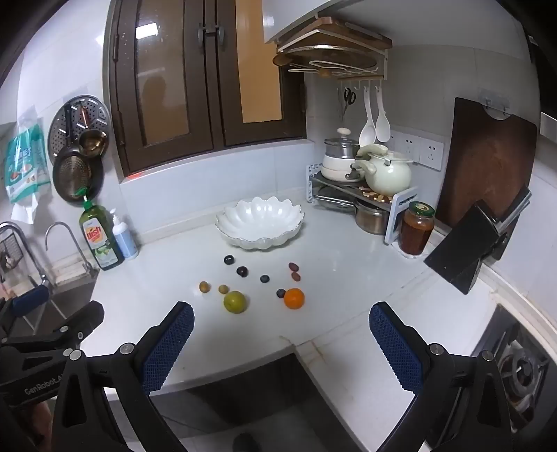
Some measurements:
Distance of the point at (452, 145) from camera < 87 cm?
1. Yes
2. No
1.

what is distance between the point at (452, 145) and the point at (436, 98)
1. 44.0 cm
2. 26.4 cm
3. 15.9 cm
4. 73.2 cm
3.

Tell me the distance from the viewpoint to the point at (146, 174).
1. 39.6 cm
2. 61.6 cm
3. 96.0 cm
2.

